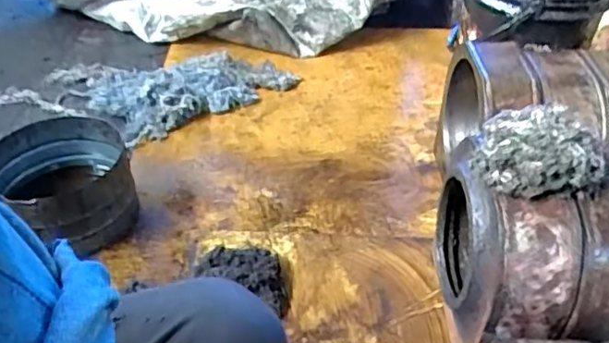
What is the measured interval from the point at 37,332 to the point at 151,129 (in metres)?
1.084

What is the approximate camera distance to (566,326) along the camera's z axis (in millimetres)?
736

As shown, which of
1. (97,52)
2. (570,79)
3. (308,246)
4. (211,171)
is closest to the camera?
(570,79)

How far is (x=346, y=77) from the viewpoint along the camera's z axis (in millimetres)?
1548

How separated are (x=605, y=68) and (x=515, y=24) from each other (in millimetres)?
222

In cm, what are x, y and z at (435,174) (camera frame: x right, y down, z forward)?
(27.5, 0.6, 122.7)

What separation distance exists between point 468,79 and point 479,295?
1.650ft

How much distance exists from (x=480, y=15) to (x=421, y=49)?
42.6 cm

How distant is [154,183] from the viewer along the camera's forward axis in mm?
1180

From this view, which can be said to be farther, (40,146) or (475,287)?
(40,146)

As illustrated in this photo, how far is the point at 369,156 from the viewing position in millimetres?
1302

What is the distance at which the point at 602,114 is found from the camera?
921 mm

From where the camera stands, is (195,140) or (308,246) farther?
(195,140)

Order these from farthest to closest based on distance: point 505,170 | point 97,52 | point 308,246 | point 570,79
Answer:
1. point 97,52
2. point 308,246
3. point 570,79
4. point 505,170

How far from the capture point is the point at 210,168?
1.231m

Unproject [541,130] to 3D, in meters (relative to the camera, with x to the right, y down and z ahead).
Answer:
(0.278, -0.048, 0.691)

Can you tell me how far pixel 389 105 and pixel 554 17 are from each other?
421 millimetres

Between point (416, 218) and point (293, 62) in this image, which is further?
point (293, 62)

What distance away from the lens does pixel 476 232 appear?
75.2 centimetres

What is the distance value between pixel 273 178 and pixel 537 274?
627 millimetres

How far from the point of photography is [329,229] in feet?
3.650

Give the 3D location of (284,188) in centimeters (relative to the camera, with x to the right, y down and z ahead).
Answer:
(-4.2, 3.5, 120.1)

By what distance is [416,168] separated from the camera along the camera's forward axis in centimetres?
127.4
